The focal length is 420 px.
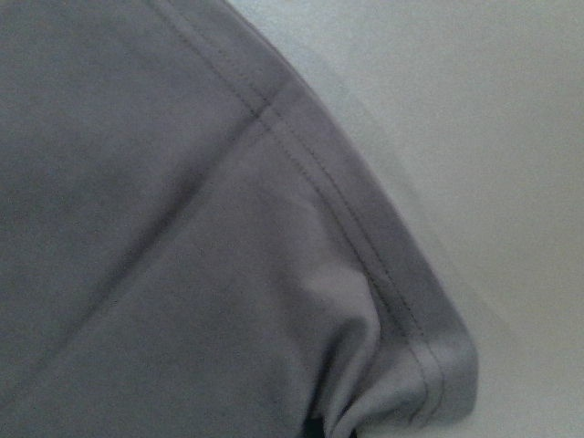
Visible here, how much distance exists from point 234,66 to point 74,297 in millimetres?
106

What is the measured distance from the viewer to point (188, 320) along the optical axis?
158mm

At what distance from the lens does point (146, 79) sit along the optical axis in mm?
157

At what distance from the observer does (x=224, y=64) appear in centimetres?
15.5

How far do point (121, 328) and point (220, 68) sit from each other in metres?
0.10

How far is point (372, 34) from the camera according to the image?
163mm

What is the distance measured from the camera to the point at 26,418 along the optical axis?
0.16 meters

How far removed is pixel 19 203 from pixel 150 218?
0.05 meters

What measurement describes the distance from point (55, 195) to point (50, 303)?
41mm

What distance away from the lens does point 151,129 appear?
15.5 cm

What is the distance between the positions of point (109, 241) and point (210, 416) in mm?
75

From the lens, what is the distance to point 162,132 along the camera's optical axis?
0.15 metres

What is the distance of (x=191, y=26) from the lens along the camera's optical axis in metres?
0.16

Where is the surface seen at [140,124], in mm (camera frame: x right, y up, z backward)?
(-56, 34, -156)

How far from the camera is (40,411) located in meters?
0.16

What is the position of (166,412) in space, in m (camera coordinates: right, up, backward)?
(-0.047, -0.073, -0.157)

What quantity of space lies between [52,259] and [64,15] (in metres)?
0.09

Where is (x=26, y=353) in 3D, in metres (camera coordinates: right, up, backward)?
(-0.101, -0.052, -0.159)
